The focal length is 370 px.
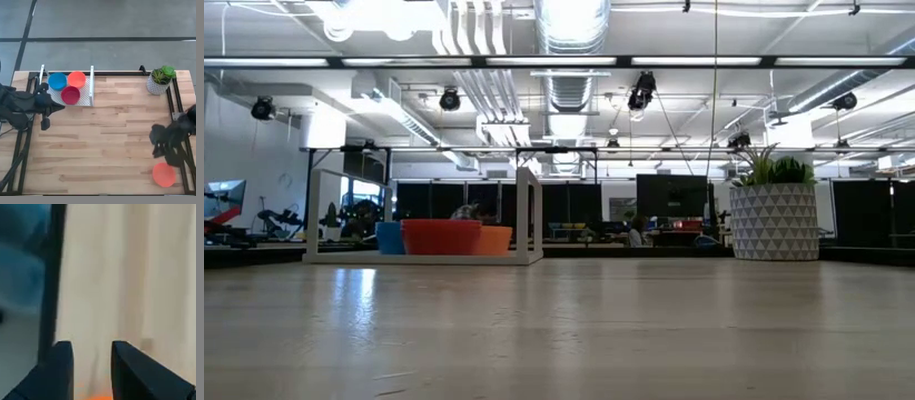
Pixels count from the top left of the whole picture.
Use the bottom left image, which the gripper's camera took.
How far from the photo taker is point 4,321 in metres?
1.46

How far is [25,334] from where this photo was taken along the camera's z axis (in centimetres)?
141.7

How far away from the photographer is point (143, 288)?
38.7 centimetres

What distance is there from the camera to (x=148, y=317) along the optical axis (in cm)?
38.3

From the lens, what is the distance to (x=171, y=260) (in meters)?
0.38

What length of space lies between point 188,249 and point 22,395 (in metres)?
0.33

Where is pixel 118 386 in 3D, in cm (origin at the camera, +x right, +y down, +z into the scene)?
(0.5, 2.2, 10.1)

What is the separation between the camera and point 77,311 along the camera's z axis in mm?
412

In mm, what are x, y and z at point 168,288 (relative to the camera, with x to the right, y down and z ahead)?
(69, -13, 378)

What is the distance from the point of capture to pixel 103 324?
40.0cm

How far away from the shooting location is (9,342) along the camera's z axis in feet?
4.72

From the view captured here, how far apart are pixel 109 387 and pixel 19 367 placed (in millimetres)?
1081

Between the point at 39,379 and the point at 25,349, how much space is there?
1.37m

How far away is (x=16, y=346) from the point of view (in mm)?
1427

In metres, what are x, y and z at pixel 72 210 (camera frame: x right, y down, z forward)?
(-0.030, -0.104, 0.426)
